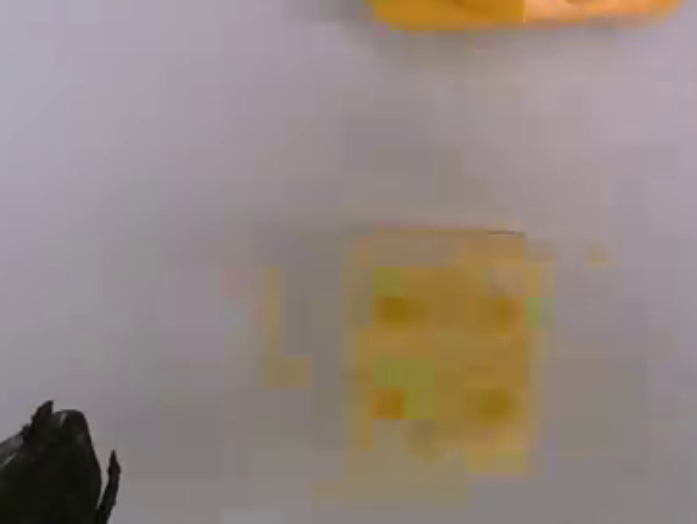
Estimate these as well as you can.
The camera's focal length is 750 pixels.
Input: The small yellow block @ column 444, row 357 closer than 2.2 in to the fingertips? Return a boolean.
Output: True
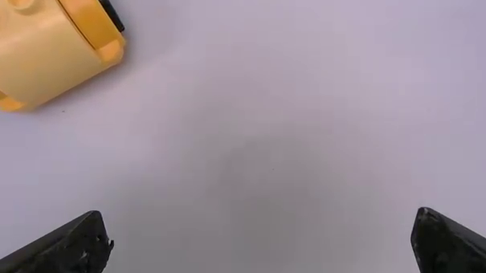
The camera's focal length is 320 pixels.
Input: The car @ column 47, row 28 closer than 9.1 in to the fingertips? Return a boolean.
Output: True
